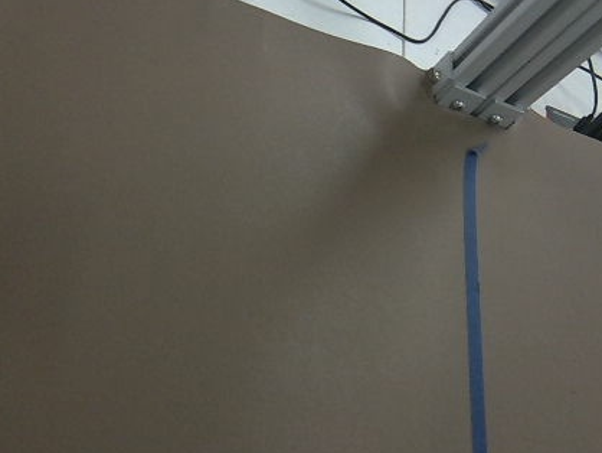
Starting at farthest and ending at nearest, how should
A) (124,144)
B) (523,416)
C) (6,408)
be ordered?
1. (523,416)
2. (124,144)
3. (6,408)

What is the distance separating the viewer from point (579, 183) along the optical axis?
0.500m

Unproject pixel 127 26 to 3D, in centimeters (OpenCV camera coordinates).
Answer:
(-10.1, -11.7, 39.0)

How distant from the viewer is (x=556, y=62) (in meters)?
0.419

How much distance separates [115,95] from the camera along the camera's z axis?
0.368 meters

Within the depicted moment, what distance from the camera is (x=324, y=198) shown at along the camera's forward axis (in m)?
0.397

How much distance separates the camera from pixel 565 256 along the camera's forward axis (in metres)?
0.460

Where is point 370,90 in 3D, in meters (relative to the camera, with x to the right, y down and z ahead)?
(0.047, -0.092, 0.449)

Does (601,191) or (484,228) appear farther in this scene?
(601,191)

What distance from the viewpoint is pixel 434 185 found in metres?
0.438

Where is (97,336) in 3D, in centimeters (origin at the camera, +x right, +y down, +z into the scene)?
(-9.3, 5.1, 31.1)

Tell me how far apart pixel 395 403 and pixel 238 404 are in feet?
0.289

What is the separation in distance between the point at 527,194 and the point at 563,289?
71 millimetres

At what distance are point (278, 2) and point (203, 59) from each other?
22.3cm

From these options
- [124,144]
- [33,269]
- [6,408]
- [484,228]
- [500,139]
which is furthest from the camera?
[500,139]

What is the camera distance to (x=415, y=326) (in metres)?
0.385

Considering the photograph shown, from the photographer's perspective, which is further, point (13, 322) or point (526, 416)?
point (526, 416)

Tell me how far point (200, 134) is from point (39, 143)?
8.6 centimetres

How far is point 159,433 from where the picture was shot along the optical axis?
304mm

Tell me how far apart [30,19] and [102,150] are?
0.087 meters

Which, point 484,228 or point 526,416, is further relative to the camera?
point 484,228

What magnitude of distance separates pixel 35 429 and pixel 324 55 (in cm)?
28.5

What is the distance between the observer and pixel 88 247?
0.326 meters
